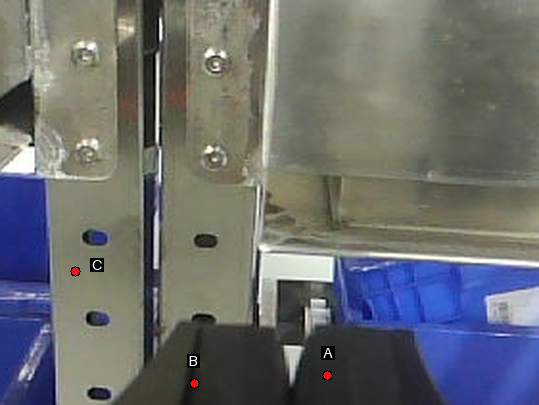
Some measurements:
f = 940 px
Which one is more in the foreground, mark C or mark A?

mark A

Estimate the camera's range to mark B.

around 9.9 cm

